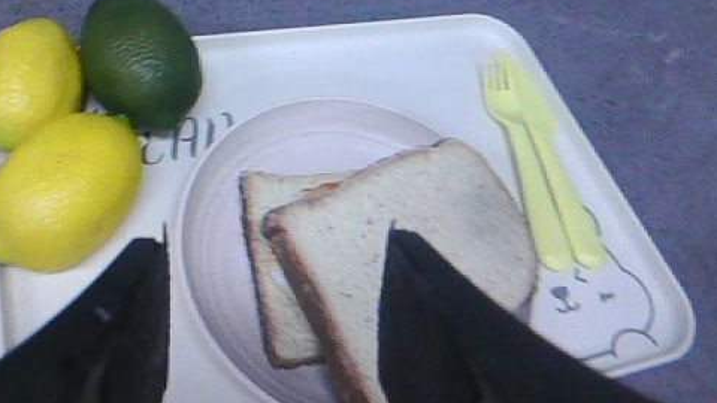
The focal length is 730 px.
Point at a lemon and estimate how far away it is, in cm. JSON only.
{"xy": [60, 194], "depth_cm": 33.3}
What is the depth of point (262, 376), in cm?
36.4
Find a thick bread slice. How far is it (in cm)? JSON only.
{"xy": [439, 191], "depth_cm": 38.3}
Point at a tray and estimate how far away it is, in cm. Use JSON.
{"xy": [413, 67], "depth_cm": 51.0}
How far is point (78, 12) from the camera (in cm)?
47.1
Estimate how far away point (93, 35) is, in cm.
39.1
